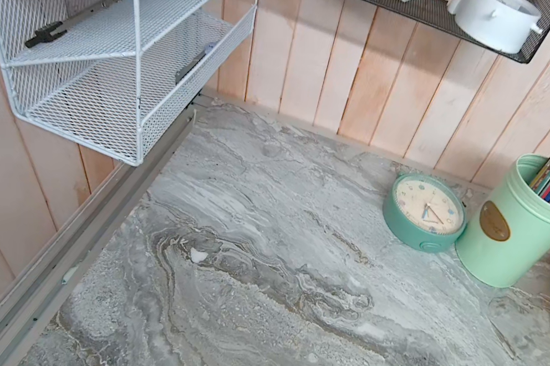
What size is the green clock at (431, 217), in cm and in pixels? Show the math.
Physical size ≈ 11.4 cm
Edges: (390, 192), (460, 234)
Size in the image = √((460 − 390)² + (234 − 192)²) = 82 px
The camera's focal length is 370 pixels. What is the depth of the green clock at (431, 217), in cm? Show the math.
Distance from the camera = focal length × physical size ÷ size in the image = 370 × 11.4 ÷ 82 = 51.4 cm
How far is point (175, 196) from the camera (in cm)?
49.8
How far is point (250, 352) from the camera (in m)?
0.40
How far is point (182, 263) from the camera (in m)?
0.44
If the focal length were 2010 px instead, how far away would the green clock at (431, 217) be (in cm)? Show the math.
Distance from the camera = focal length × physical size ÷ size in the image = 2010 × 11.4 ÷ 82 = 279.4 cm
